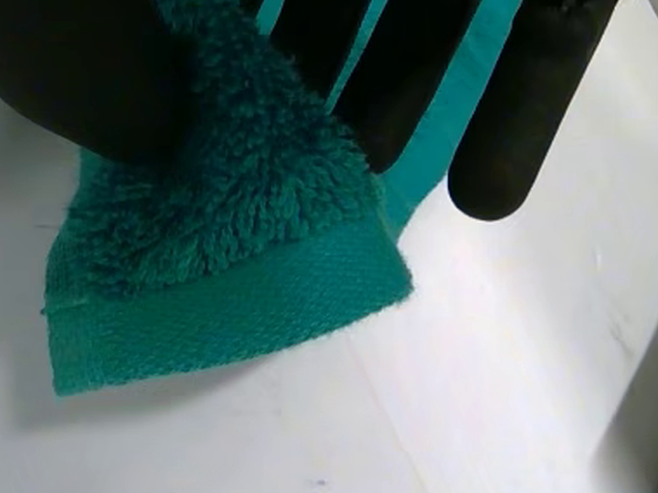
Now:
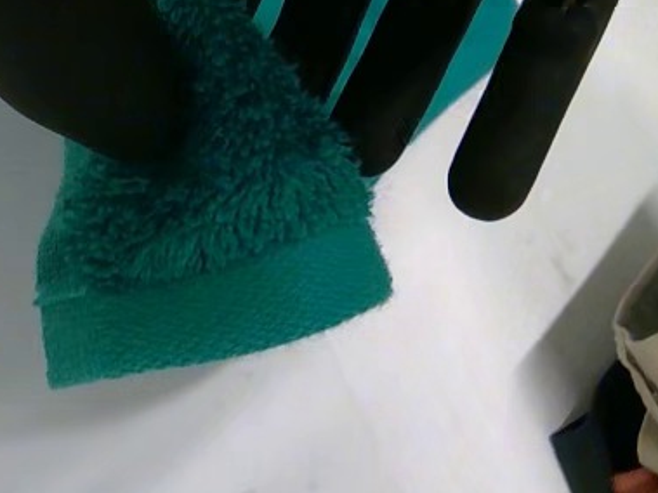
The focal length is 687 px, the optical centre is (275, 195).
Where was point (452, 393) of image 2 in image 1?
out of view
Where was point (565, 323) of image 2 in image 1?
[631, 404]
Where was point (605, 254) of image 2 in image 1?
out of view
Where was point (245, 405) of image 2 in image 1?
out of view
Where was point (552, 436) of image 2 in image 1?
out of view
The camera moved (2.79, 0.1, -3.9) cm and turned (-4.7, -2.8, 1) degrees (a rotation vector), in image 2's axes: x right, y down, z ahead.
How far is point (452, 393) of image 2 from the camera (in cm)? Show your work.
Match in image 1: out of view, so can't triangulate
Estimated depth ≈ 26.3 cm
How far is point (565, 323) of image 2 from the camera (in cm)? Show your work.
Match in image 1: (631, 404)
Lens distortion: small
Corrected for the turn = (631, 404) rotated by (4.7, 2.8, -1) degrees = (670, 342)
Disparity in x = 670 − 565 = 105 px
Pixels from centre = 670 − 275 = 395 px
Depth = (focal length × move right − pixels from centre × move ahead) ÷ disparity = (687 × 2.79 − 395 × (-3.9)) ÷ 105 = (1916.73 − (-1540.5)) ÷ 105 = 3457.23 ÷ 105 = 32.9 cm
